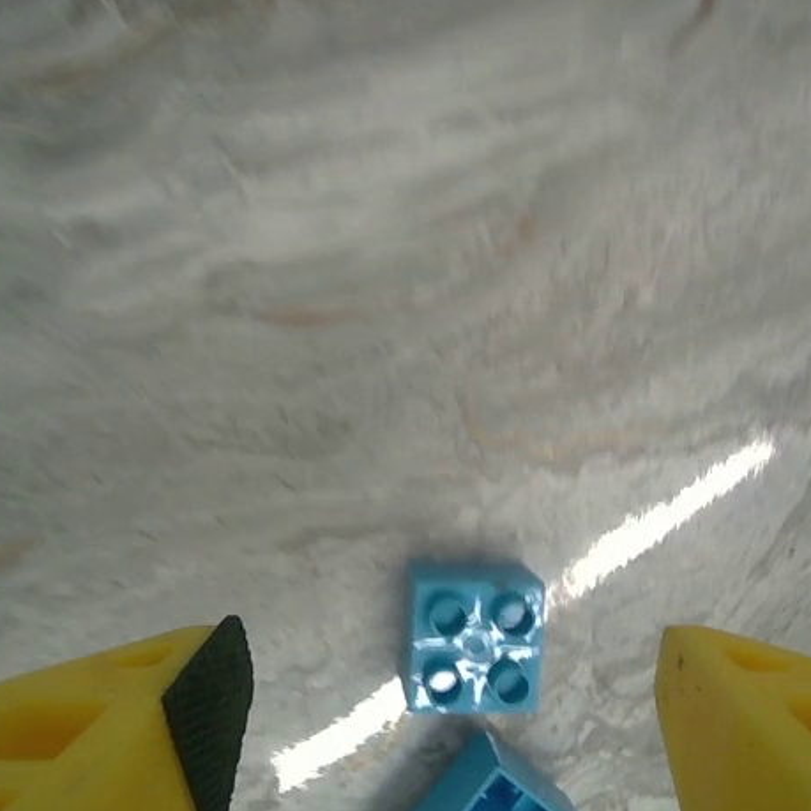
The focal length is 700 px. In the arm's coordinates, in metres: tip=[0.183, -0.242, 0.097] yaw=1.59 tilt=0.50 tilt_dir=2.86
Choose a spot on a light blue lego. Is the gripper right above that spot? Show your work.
Light blue lego: pixel (477, 615)
Spot straight below the gripper: (393, 548)
Offset right in the image ~ 0.019 m
Offset up in the image ~ -0.013 m
Image right, in the arm's axes = (cos(yaw), sin(yaw)) = (cos(1.59), sin(1.59)) = (-0.019, 1.000)
Image up, in the arm's axes = (-sin(yaw), cos(yaw)) = (-1.000, -0.019)
Move = offset right * image right + offset up * image up = 0.019 * (-0.019, 1.000) + (-0.013) * (-1.000, -0.019) = (0.013, 0.019) m
Target = tip + move = (0.183, -0.242) + (0.013, 0.019) = (0.196, -0.223) m
Length of the move = sqrt(0.013**2 + 0.019**2) = 0.023 m
Lined up (within 0.02 m)? 0.023 >= 0.02, so no
